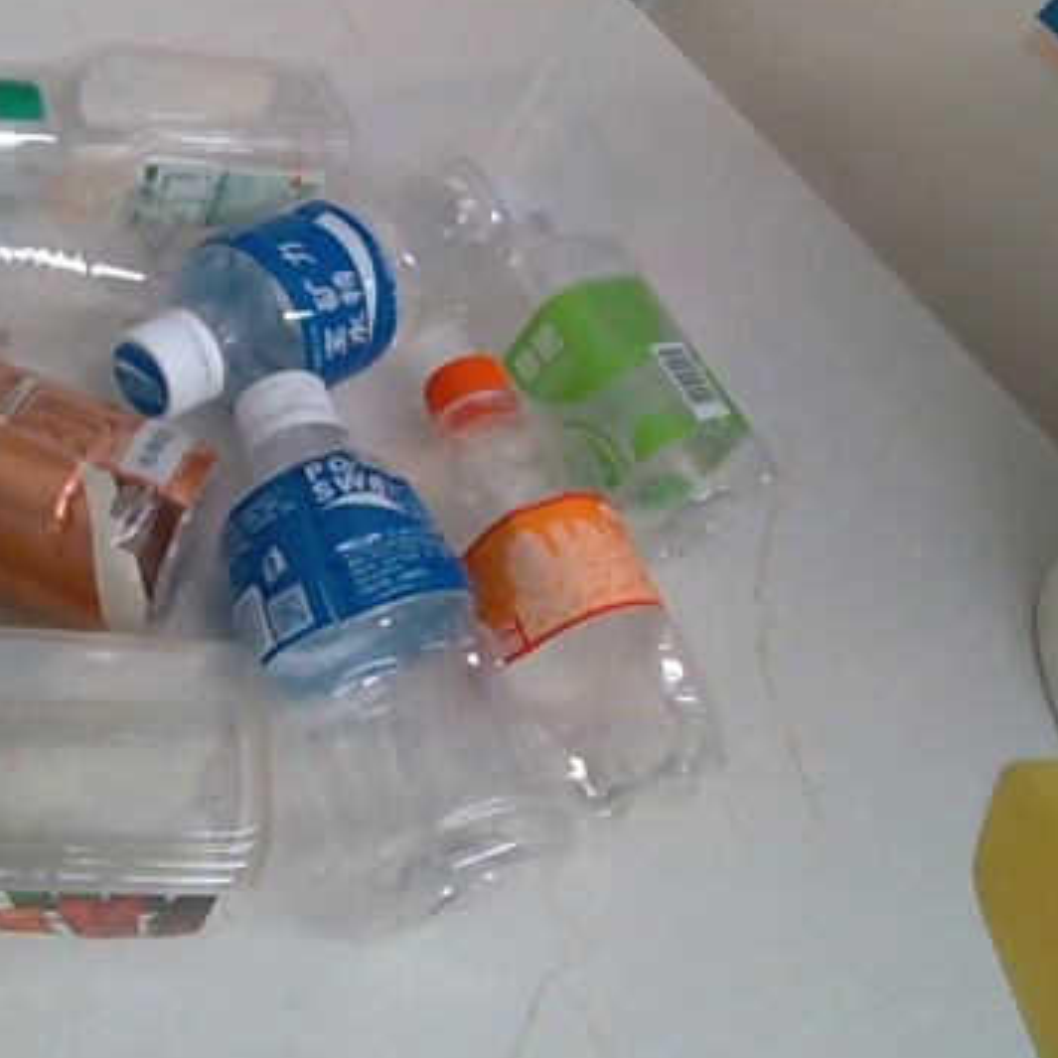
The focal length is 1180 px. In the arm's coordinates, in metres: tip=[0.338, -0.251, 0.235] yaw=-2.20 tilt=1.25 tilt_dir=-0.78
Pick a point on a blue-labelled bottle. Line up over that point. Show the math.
Blue-labelled bottle: pixel (344, 570)
Spot straight below the gripper: below the image
Offset right in the image ≈ 0.055 m
Offset up in the image ≈ 0.140 m
Image right, in the arm's axes = (cos(yaw), sin(yaw)) = (cos(-2.20), sin(-2.20)) = (-0.589, -0.808)
Image up, in the arm's axes = (-sin(yaw), cos(yaw)) = (0.808, -0.589)
Move = offset right × image right + offset up × image up = 0.055 × (-0.589, -0.808) + 0.140 × (0.808, -0.589) = (0.081, -0.127) m
Target = tip + move = (0.338, -0.251) + (0.081, -0.127) = (0.419, -0.378) m
Distance to move = √(0.081² + (-0.127)²) = 0.151 m
Lined up before the move (within 0.02 m)? 0.151 ≥ 0.02, so no
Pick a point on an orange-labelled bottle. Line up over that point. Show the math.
Orange-labelled bottle: pixel (567, 600)
Spot straight below the gripper: below the image
Offset right in the image ≈ 0.125 m
Offset up in the image ≈ 0.151 m
Image right, in the arm's axes = (cos(yaw), sin(yaw)) = (cos(-2.20), sin(-2.20)) = (-0.589, -0.808)
Image up, in the arm's axes = (-sin(yaw), cos(yaw)) = (0.808, -0.589)
Move = offset right × image right + offset up × image up = 0.125 × (-0.589, -0.808) + 0.151 × (0.808, -0.589) = (0.048, -0.190) m
Target = tip + move = (0.338, -0.251) + (0.048, -0.190) = (0.386, -0.441) m
Distance to move = √(0.048² + (-0.190)²) = 0.196 m
Lined up before the move (within 0.02 m)? 0.196 ≥ 0.02, so no
